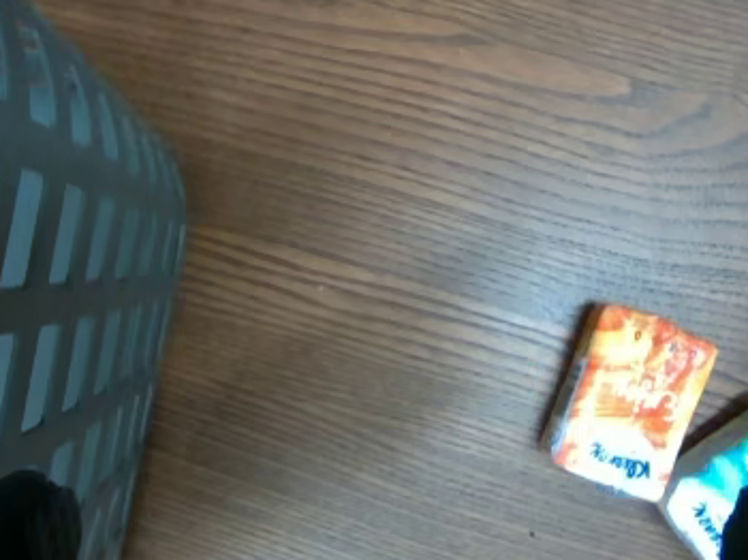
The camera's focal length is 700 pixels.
the orange pack at pixel (x=640, y=364) real-world length: 7.6 centimeters.
the orange pack at pixel (x=640, y=364) est. width: 5.4 centimeters.
